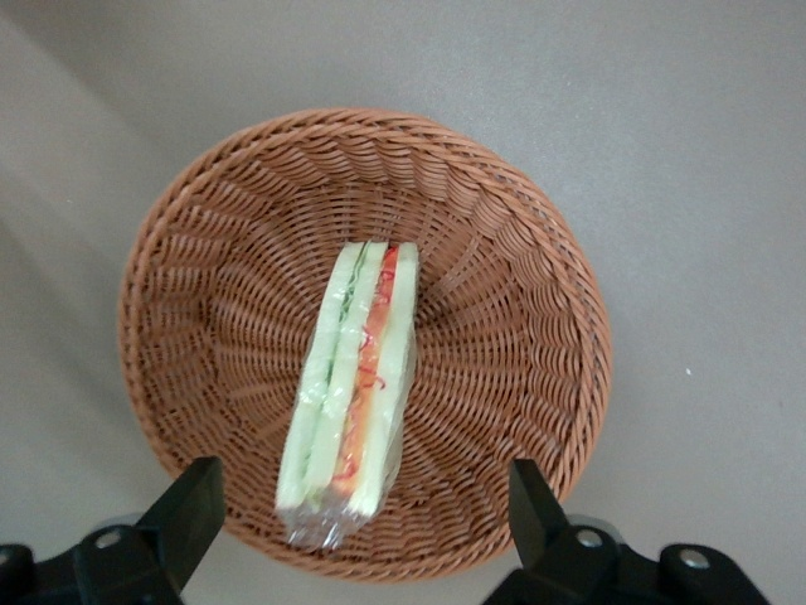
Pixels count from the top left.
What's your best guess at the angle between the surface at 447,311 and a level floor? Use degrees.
2 degrees
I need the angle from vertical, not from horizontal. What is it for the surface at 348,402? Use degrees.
47 degrees
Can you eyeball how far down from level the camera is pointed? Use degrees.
74 degrees
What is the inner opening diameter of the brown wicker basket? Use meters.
0.273 meters
